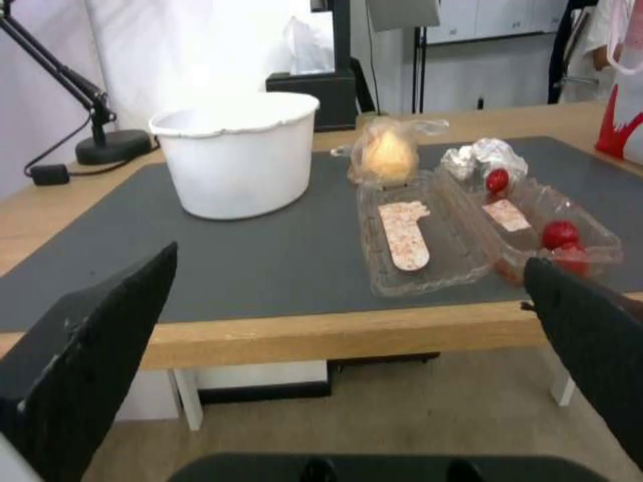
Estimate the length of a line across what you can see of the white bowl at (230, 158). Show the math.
Physical span ≈ 19.0 cm
Endpoints: (171, 174), (312, 137)
Span in the image = √((312 − 171)² + (174 − 137)²) = 146 px
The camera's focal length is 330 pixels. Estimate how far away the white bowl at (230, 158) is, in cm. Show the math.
Distance = focal length × physical span / span in the image = 330 × 19.0 / 146 = 42.9 cm
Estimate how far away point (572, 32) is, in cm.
195.6
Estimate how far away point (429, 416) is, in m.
1.131
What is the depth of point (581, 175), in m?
0.457
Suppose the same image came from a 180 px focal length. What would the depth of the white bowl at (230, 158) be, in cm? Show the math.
Distance = focal length × physical span / span in the image = 180 × 19.0 / 146 = 23.4 cm
